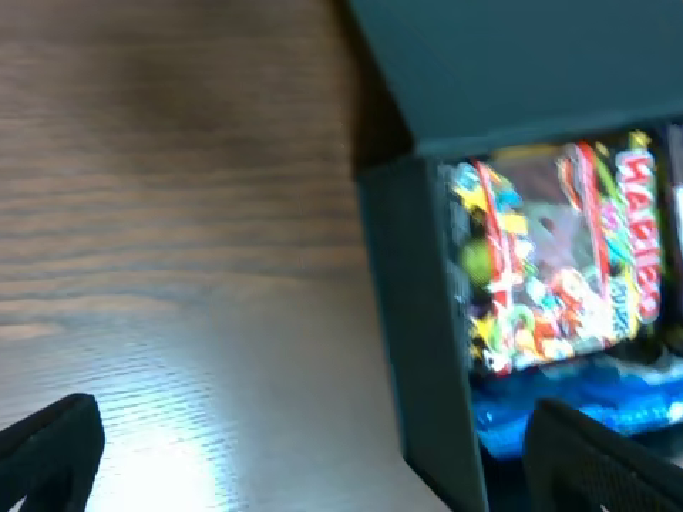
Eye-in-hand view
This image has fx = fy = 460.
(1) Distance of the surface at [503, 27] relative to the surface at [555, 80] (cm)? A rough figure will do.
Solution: 4
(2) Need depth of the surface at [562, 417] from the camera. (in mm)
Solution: 86
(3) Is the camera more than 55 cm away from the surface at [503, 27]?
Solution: No.
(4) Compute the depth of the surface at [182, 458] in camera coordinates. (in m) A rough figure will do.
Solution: 0.25
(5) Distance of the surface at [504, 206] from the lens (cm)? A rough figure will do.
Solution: 24
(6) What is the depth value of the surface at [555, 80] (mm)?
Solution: 233
